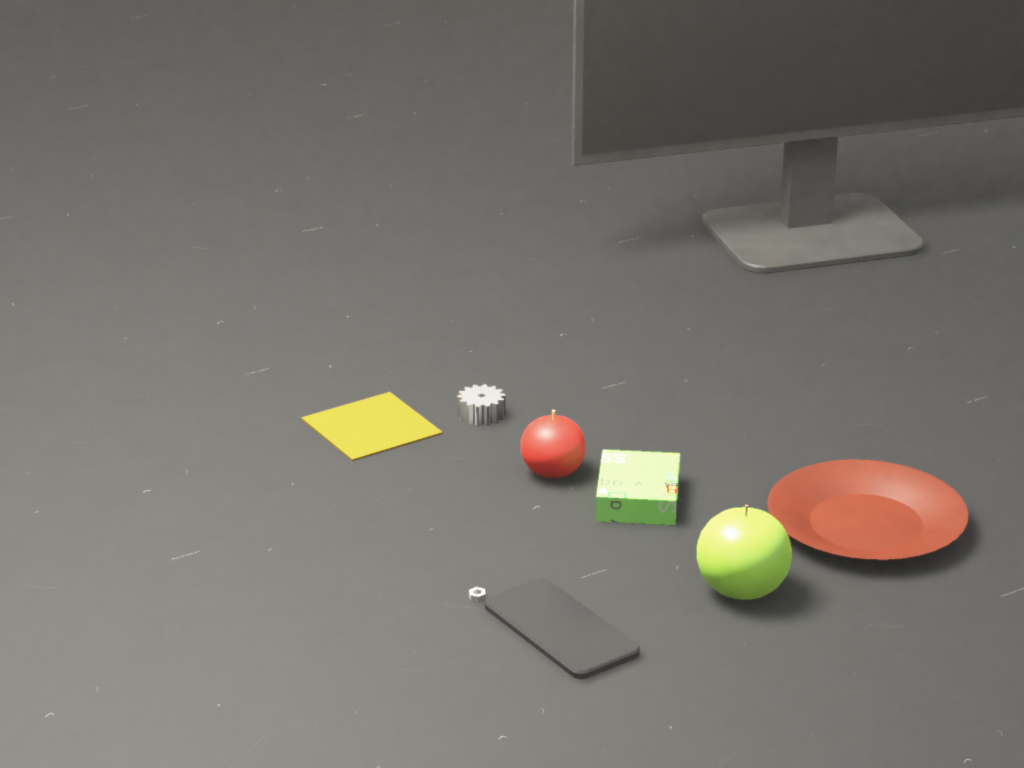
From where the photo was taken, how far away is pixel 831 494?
89.97 inches

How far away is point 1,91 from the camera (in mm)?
3247

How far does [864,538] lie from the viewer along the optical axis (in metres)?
2.217

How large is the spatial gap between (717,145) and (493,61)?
27.04 inches

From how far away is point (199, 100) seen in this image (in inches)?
126.68

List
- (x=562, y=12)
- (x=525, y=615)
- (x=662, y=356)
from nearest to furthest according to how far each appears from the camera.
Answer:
(x=525, y=615) → (x=662, y=356) → (x=562, y=12)

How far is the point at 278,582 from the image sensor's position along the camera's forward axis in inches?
84.94

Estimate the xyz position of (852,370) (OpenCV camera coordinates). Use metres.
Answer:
(0.349, -0.014, 2.524)

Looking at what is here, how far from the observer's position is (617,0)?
262.5cm

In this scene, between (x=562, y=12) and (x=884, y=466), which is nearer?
(x=884, y=466)

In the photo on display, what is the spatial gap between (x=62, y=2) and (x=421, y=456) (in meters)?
1.476

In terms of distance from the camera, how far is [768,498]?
2.251m

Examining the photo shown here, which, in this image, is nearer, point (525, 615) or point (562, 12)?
point (525, 615)

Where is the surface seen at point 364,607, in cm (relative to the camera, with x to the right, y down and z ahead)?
(-12.7, 19.2, 212.1)

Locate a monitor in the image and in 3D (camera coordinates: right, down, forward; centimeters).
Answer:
(791, 98), at (31.0, -31.7, 273.7)

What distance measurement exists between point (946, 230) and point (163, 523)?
3.468ft

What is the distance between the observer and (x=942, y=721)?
1.971m

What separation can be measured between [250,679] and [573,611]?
11.11 inches

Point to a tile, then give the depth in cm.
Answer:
[371, 426], 240.9 cm
